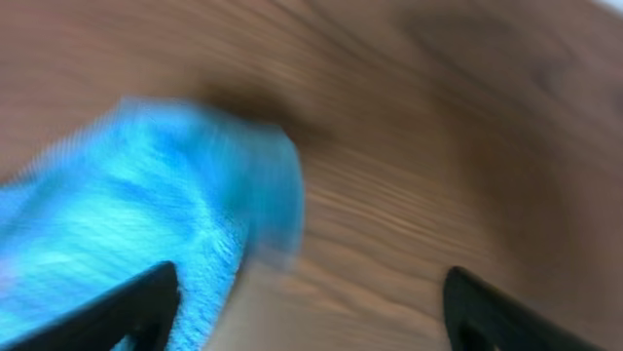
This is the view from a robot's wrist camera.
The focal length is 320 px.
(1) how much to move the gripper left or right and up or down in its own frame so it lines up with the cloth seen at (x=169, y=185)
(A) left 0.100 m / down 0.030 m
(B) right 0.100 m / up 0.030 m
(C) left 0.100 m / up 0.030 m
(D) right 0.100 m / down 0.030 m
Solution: (A)
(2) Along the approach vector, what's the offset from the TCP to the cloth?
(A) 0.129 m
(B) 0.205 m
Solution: (A)
